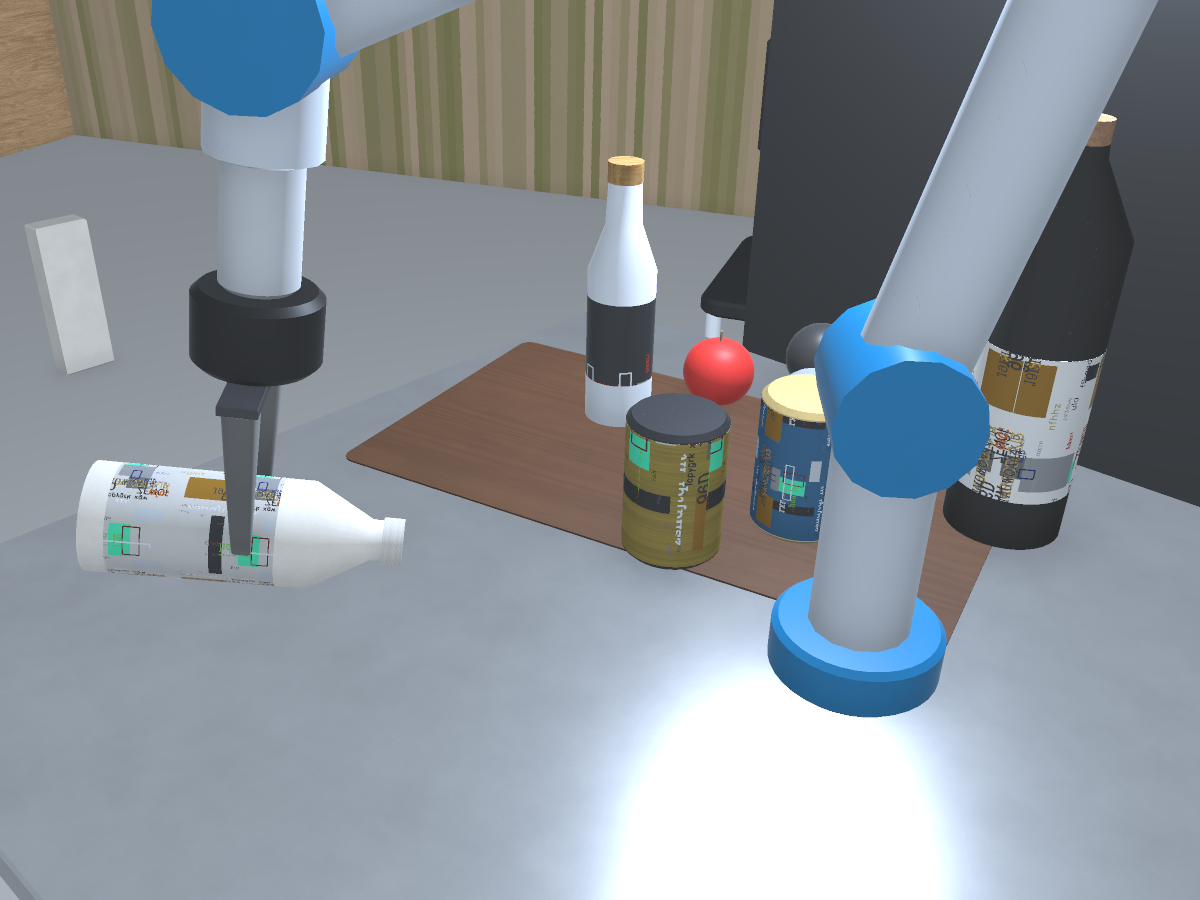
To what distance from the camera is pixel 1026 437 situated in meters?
0.806

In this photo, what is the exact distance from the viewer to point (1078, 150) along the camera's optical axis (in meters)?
0.545

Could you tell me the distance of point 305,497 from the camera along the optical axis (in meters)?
0.689

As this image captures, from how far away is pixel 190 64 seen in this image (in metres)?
0.541

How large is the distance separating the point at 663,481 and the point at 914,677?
0.695 feet

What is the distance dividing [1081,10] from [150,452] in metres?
2.254

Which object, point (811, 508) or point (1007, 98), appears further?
point (811, 508)

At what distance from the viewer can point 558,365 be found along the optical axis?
1.124 meters

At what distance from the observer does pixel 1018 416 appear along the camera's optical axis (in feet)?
2.631

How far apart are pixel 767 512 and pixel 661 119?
10.970ft

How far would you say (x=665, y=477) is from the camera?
776 mm

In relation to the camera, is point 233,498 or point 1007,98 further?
point 233,498

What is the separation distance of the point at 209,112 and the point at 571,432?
0.487m

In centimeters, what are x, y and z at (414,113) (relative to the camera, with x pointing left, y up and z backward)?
(70.1, 127.2, -426.3)

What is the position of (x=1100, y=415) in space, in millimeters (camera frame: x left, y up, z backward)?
(-556, 38, -1253)

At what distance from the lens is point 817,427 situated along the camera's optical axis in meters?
0.798

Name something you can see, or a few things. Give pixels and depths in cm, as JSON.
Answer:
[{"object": "can", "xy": [791, 460], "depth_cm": 81.6}]

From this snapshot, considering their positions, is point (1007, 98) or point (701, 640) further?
point (701, 640)
